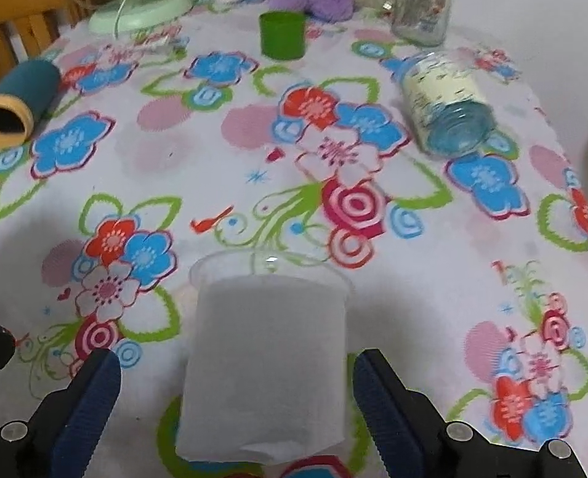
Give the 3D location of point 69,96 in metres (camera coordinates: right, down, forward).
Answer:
(-0.244, -0.165, 0.349)

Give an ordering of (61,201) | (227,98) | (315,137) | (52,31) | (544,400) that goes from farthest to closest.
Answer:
(52,31) → (227,98) → (315,137) → (61,201) → (544,400)

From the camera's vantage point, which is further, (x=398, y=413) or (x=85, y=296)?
(x=85, y=296)

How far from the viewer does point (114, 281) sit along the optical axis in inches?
8.36

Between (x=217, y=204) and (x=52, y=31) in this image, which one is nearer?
(x=217, y=204)

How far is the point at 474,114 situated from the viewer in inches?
10.08

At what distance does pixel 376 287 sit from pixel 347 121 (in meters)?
0.16

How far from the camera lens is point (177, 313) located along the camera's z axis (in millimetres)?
203

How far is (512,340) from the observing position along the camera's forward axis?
202 mm

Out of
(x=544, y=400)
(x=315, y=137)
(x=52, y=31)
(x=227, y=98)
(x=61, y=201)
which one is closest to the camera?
(x=544, y=400)

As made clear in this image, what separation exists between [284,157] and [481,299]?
0.17 meters

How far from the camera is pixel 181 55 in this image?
1.313 ft

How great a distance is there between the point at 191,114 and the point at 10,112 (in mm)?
210

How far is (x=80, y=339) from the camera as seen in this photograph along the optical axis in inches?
7.38

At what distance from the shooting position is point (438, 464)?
0.224ft

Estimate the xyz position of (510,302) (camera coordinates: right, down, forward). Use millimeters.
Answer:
(144, 39, 218)

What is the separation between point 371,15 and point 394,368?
0.53 meters

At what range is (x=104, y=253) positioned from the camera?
0.23 meters

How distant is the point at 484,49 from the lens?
479mm

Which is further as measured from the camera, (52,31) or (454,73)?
(52,31)

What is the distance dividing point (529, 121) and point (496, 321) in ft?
0.91

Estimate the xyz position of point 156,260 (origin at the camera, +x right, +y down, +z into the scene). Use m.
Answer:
(-0.085, 0.013, 0.224)

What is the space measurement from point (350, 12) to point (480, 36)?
0.23 meters
